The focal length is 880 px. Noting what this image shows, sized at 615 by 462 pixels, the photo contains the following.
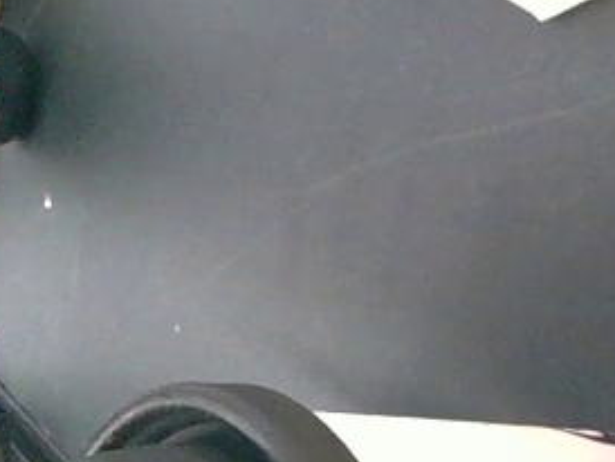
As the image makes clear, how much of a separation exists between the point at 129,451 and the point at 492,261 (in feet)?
0.432

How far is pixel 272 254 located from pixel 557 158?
0.124 meters

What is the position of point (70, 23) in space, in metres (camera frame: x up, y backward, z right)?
(0.106, -0.479, -0.120)

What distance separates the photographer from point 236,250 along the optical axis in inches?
12.87

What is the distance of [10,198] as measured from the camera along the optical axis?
532mm

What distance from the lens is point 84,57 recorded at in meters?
0.458

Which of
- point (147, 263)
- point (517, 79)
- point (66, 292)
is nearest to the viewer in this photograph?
point (517, 79)

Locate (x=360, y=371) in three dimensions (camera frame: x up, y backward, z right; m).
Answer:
(-0.042, -0.263, 0.016)

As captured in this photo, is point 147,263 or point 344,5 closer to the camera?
point 344,5

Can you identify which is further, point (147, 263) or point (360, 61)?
point (147, 263)

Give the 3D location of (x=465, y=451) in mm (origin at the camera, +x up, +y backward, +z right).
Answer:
(-32, -126, 23)

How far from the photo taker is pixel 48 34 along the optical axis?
0.502 metres

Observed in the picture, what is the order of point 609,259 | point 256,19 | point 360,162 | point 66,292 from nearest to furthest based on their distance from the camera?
point 609,259
point 360,162
point 256,19
point 66,292

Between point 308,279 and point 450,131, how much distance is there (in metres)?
0.074

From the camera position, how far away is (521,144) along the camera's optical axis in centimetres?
22.0

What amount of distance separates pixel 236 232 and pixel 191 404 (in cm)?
21.3

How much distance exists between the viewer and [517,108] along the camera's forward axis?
0.223 m

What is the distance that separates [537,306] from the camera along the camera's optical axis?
0.210m

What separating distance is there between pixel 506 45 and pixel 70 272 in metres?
0.286

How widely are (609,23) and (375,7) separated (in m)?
0.090

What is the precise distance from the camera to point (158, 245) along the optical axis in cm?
37.8

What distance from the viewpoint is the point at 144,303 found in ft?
1.256

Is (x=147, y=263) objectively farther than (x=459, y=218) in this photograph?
Yes
